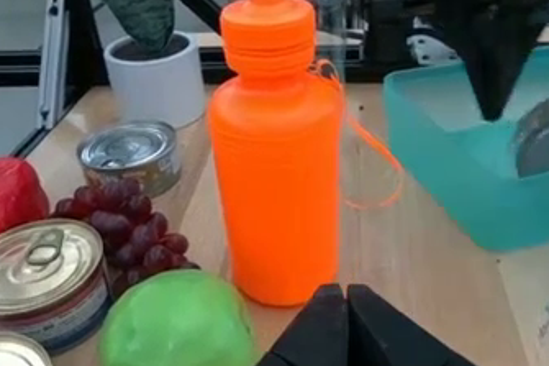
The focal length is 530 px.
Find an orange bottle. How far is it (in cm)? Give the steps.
Position in the image: (277, 107)
Opposite edges: (212, 137), (338, 137)
Size in pixels = 338 - 212 = 126 px
Actual size ≈ 6.8 cm
Depth = focal length × actual size / size in pixels = 530 × 6.8 / 126 = 28.6 cm
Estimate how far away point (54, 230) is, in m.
0.349
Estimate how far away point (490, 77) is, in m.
0.369
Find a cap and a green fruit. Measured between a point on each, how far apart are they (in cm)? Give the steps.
Cap: at (271, 18), depth ≈ 24.5 cm
Green fruit: at (179, 353), depth ≈ 23.8 cm
Difference across the image ≈ 15.9 cm
Depth difference = 24.5 - 23.8 = 0.7 cm
Distance = √(difference across the image² + depth difference²) = √(15.9² + 0.7²) = 15.9 cm
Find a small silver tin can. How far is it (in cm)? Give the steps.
Position in the image: (131, 150)
Opposite edges: (79, 159), (177, 159)
Size in pixels = 177 - 79 = 98 px
Actual size ≈ 8.0 cm
Depth = focal length × actual size / size in pixels = 530 × 8.0 / 98 = 43.3 cm
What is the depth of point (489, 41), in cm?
35.6
